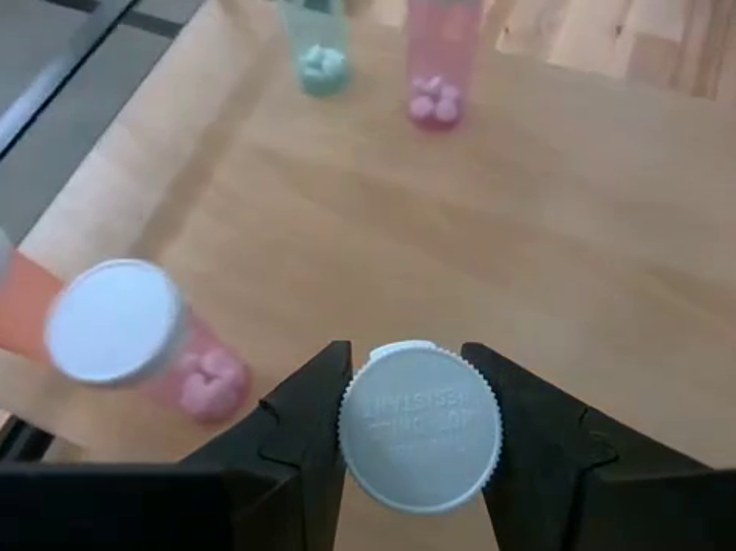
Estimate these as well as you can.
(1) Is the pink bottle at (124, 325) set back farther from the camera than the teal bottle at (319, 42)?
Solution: No.
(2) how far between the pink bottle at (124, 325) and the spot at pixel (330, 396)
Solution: 48 millimeters.
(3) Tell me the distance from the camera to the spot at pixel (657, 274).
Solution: 157 millimeters.
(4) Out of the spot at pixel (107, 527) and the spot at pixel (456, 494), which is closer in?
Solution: The spot at pixel (107, 527).
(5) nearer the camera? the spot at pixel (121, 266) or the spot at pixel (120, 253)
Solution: The spot at pixel (121, 266).
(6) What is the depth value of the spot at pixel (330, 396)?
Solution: 77 millimeters.
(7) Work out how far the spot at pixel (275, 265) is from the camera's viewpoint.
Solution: 169 millimeters.
